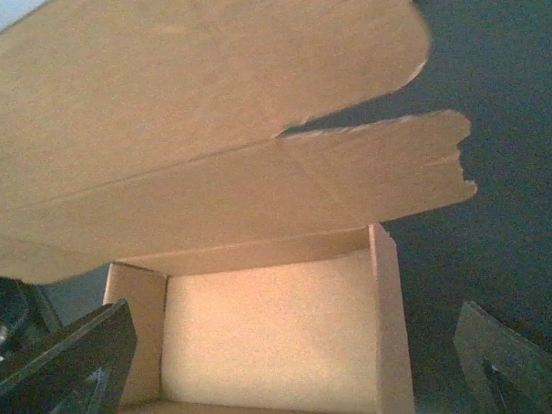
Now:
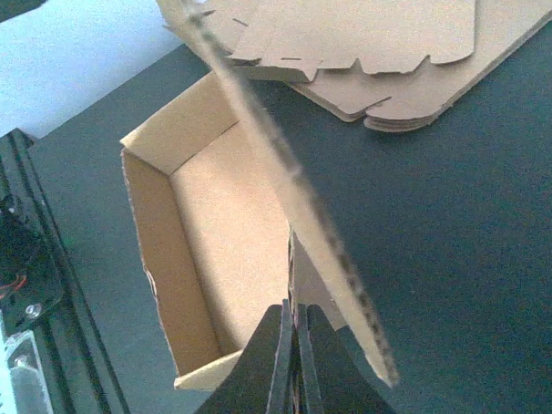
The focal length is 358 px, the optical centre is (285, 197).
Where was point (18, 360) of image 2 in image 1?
out of view
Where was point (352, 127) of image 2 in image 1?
hidden
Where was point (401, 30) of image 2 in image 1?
out of view
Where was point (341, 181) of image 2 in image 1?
hidden
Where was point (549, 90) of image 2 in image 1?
out of view
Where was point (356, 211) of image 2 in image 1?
hidden
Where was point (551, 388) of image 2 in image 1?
out of view
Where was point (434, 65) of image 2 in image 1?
out of view
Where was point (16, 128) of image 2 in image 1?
out of view
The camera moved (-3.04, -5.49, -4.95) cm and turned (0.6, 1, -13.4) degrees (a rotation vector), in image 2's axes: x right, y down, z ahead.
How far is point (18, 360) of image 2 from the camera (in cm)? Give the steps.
Match in image 1: out of view, so can't triangulate
Depth by eye ~ 36.2 cm
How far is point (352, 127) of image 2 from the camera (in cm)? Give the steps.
Match in image 1: hidden, so can't triangulate
Depth by eye ~ 42.8 cm
